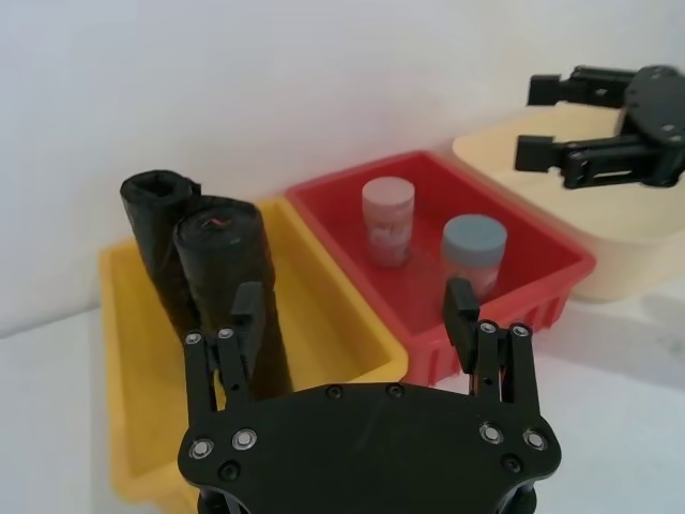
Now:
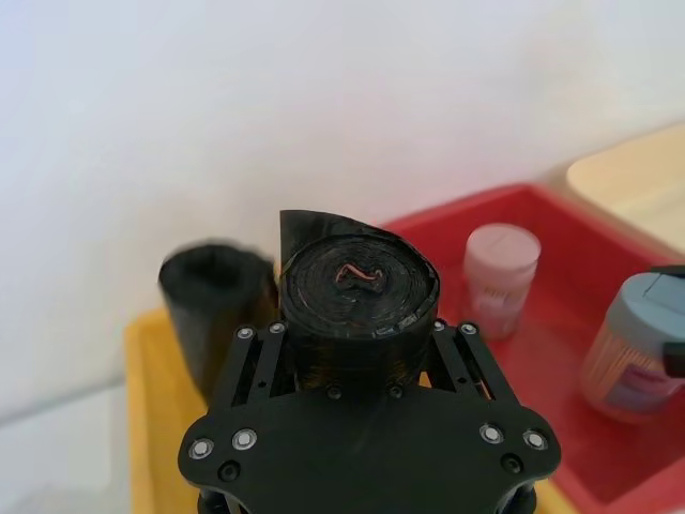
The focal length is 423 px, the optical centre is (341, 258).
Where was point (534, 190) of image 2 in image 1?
[428, 155]
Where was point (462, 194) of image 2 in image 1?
[368, 158]
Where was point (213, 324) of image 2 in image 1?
[156, 216]
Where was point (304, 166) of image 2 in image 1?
[233, 130]
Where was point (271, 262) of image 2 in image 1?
[196, 182]
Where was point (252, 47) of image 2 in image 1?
[186, 40]
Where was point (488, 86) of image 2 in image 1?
[379, 71]
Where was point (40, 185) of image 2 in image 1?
[32, 138]
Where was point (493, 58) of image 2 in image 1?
[380, 49]
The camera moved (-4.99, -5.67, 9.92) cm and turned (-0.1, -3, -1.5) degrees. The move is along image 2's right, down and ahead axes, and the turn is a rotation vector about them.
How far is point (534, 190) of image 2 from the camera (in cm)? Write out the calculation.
Match in image 1: (428, 155)
Lens distortion: small
With the camera's turn undone = (428, 155) rotated by (0.1, 3, 1.5) degrees = (454, 156)
Disparity in x = 454 - 534 = -80 px
Pixels from centre = 454 - 341 = 113 px
Depth = (focal length * move right - pixels from centre * move ahead) / disparity = (423 * (-4.99) - 113 * 9.92) / (-80) = (-2110.77 - 1120.96) / (-80) = -3231.73 / (-80) = 40.4 cm
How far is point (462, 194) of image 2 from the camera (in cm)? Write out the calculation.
Match in image 1: (368, 158)
Lens distortion: small
With the camera's turn undone = (368, 158) rotated by (0.1, 3, 1.5) degrees = (393, 158)
Disparity in x = 393 - 462 = -69 px
Pixels from centre = 393 - 341 = 52 px
Depth = (focal length * move right - pixels from centre * move ahead) / disparity = (423 * (-4.99) - 52 * 9.92) / (-69) = (-2110.77 - 515.84) / (-69) = -2626.61 / (-69) = 38.1 cm
